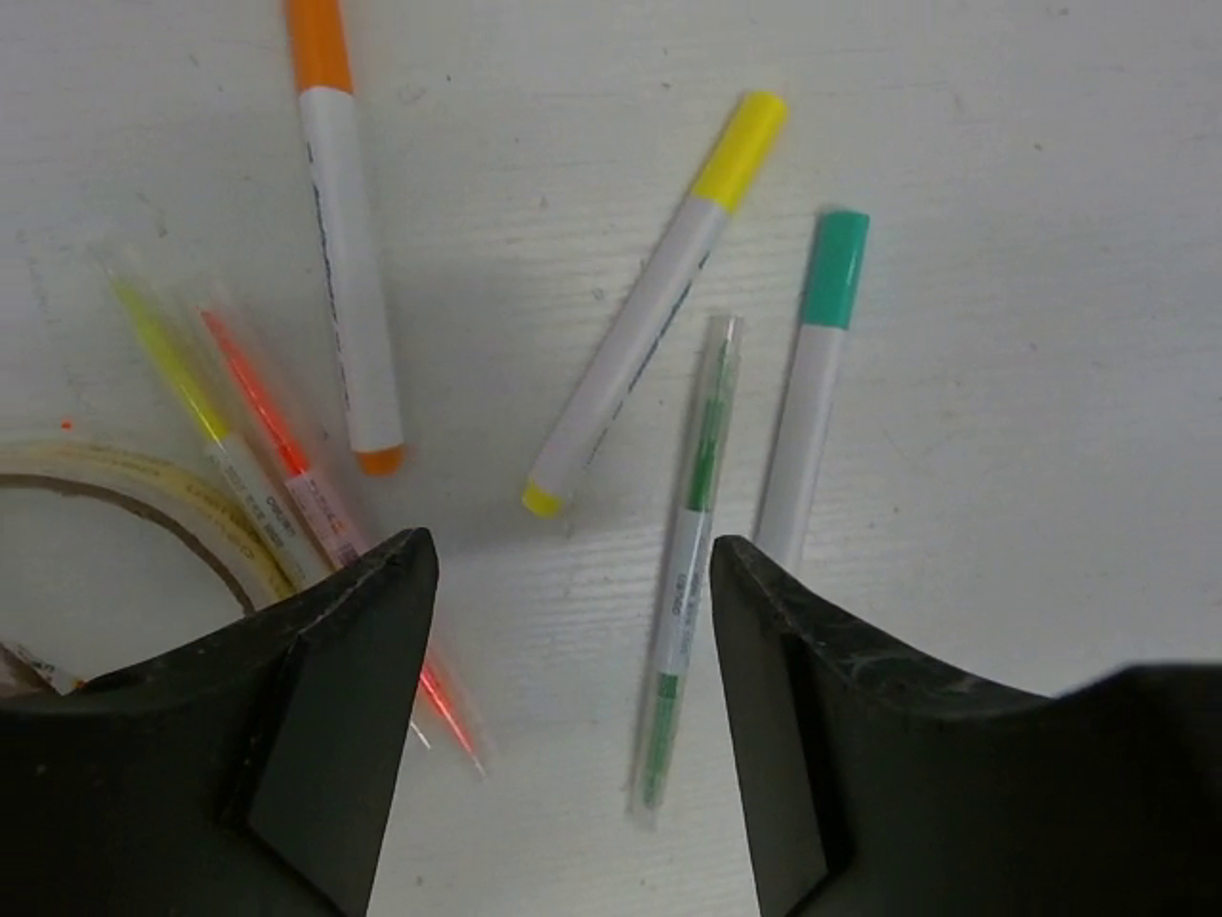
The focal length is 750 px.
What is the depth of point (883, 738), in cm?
5.8
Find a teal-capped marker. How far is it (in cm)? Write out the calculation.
Location: (837, 256)
Opposite edges: (787, 386), (832, 395)
Size in pixels = sqrt((832 - 787)**2 + (395 - 386)**2) = 46 px
True size ~ 1.2 cm
Distance from the camera = focal length * true size / size in pixels = 750 * 1.2 / 46 = 19.6 cm
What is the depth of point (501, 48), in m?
0.18
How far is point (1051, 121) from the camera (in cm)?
20.6
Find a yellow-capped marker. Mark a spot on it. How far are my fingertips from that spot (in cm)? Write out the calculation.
Where the fingertips would meet: at (569, 550), depth ~ 14.9 cm
Yellow-capped marker: at (745, 144), depth ~ 19.0 cm
Ahead = object depth - fingertip depth = 19.0 - 14.9 = 4.1 cm
Right of the fingertips ~ 4.3 cm
Down from the fingertips ~ -9.8 cm
Straight-line distance = sqrt(ahead**2 + right**2 + down**2) = sqrt(4.1**2 + 4.3**2 + (-9.8)**2) = 11.5 cm
